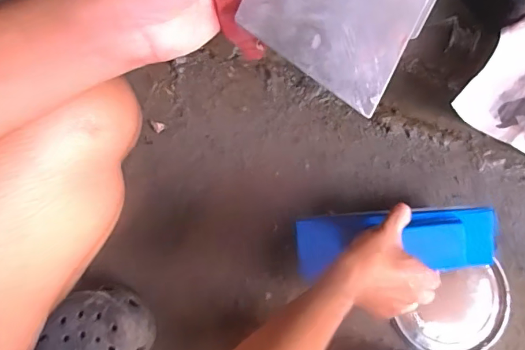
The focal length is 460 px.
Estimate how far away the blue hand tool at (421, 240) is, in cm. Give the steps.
Edges: (295, 248), (496, 235)
True size parallel to the image plane ≈ 23.1 cm
Size in pixels = √((496 - 295)² + (248 - 235)²) = 201 px
Depth = focal length × true size / size in pixels = 460 × 23.1 / 201 = 52.9 cm
